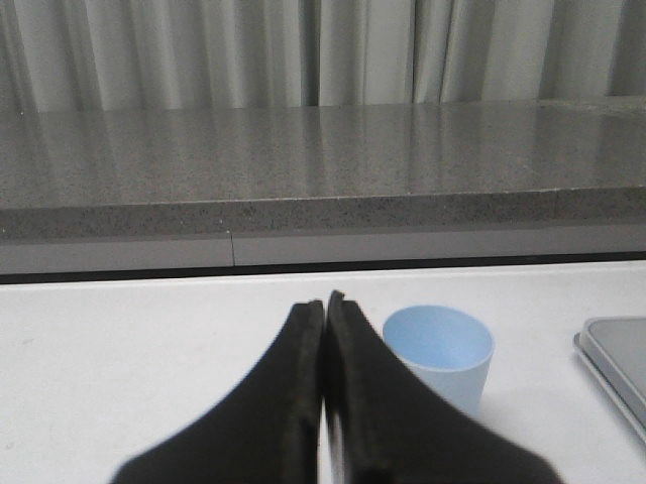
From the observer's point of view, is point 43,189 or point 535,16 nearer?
point 43,189

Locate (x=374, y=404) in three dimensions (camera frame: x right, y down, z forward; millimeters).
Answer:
(7, 27, 72)

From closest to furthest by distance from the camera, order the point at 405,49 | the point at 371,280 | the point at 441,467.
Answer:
1. the point at 441,467
2. the point at 371,280
3. the point at 405,49

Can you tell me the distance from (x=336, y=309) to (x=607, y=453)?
1.108 feet

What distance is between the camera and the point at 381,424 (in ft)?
0.218

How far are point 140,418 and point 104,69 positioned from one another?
3.082ft

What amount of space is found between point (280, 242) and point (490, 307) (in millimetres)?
245

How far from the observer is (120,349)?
1.542 feet

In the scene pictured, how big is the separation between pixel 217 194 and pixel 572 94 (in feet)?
3.343

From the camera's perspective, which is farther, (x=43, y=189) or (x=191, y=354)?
(x=43, y=189)

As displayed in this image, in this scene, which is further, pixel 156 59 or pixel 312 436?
pixel 156 59

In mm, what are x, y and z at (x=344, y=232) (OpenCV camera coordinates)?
(25, 15, 587)

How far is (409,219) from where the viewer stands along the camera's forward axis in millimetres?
570

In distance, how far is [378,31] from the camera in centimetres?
112.0

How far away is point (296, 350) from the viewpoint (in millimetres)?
93

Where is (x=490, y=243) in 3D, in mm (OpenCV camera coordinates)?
(201, 29, 600)

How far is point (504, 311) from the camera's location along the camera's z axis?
1.684 feet

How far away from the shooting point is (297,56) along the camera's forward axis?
44.38 inches

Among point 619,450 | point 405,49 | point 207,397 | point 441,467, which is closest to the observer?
point 441,467

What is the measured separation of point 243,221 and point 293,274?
0.089m

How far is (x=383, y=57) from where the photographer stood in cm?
113.8

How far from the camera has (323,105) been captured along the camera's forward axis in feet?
3.846

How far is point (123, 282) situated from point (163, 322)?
110 mm
